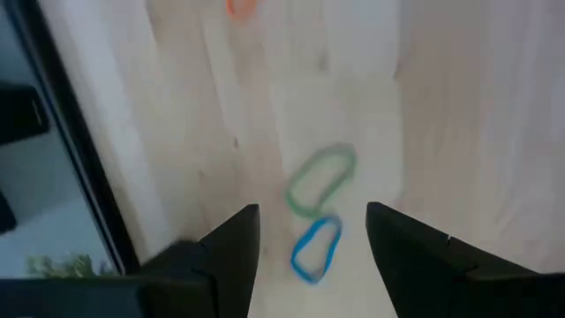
Q: find the forward offset of the black strip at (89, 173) from the fingertips along the tool axis
(Unit: inches)
A: 7.1
Q: gripper to the black strip: go left or go right?
A: left
